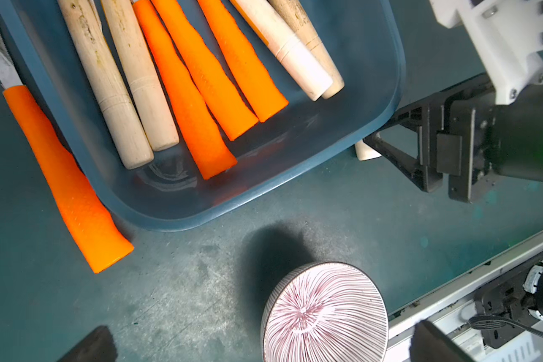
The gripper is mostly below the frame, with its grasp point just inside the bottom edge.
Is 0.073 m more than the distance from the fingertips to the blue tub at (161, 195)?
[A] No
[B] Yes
[A] No
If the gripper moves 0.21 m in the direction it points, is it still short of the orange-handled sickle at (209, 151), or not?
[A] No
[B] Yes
[A] No
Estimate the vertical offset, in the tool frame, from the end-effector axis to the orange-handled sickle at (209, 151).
0.007 m up
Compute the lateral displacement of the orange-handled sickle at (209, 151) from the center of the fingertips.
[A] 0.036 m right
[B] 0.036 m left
[B] 0.036 m left
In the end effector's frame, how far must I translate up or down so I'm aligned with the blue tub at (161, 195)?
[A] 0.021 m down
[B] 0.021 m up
[A] 0.021 m down
